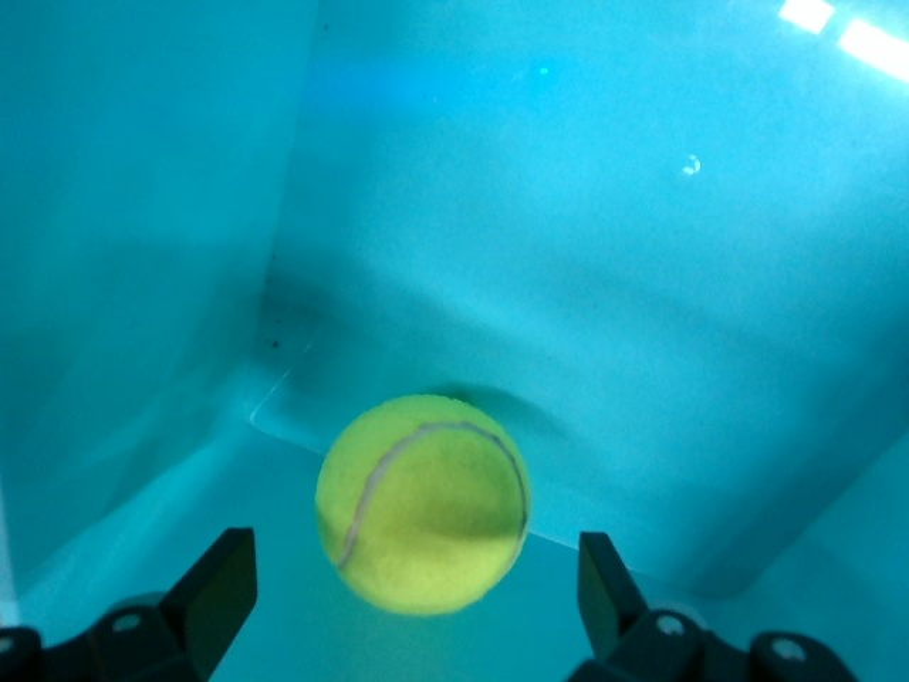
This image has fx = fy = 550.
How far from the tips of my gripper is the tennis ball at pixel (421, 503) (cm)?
1.1cm
